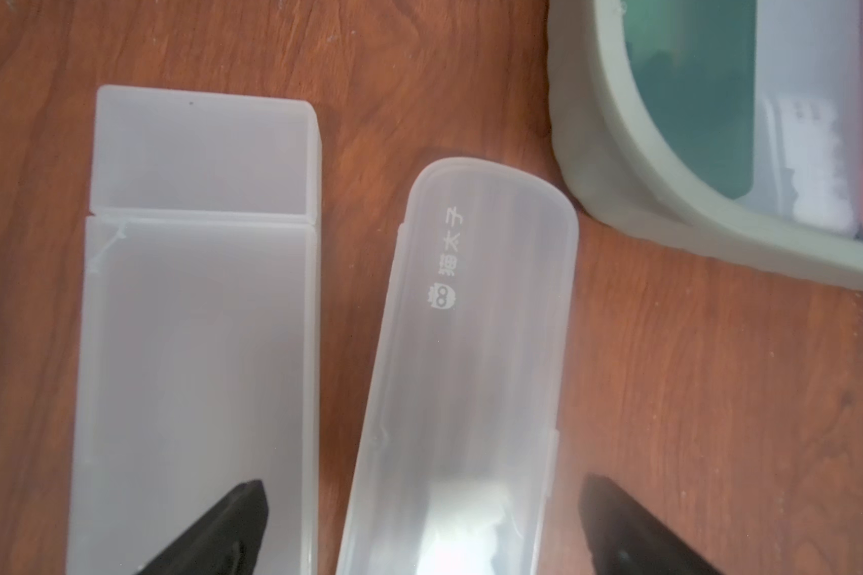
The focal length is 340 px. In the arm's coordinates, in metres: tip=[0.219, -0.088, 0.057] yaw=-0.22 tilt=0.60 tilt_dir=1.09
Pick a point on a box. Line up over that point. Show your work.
Box: pixel (596, 144)
Going straight down, the gripper lands at: (411, 445)
Error right in the image ≈ 0.057 m
Error up in the image ≈ 0.099 m
Image right, in the arm's axes = (cos(yaw), sin(yaw)) = (cos(-0.22), sin(-0.22)) = (0.976, -0.218)
Image up, in the arm's axes = (-sin(yaw), cos(yaw)) = (0.218, 0.976)
Move = error right * image right + error up * image up = 0.057 * (0.976, -0.218) + 0.099 * (0.218, 0.976) = (0.077, 0.084) m
New position = tip + move = (0.219, -0.088) + (0.077, 0.084) = (0.296, -0.004) m
Distance to move = sqrt(0.077^2 + 0.084^2) = 0.114 m
Lined up before moving (within 0.02 m)? 0.114 >= 0.02, so no
